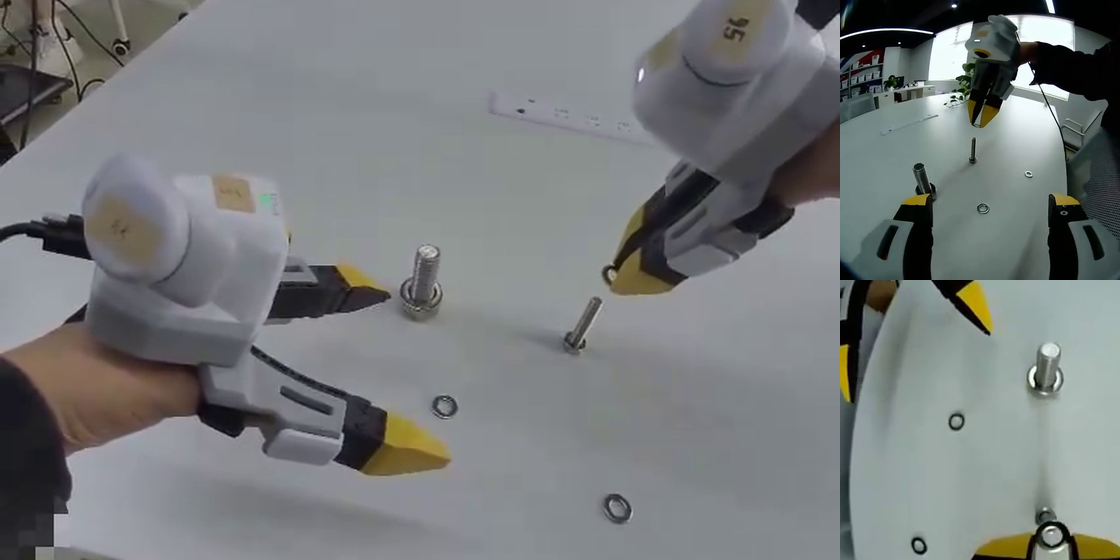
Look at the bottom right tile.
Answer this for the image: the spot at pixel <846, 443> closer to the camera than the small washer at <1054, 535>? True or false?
False.
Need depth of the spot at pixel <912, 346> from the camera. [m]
0.282 metres.
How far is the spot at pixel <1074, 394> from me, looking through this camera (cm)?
22.3 centimetres.
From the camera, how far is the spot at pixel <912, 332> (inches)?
11.5 inches.
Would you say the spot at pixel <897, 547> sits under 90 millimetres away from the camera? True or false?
False.
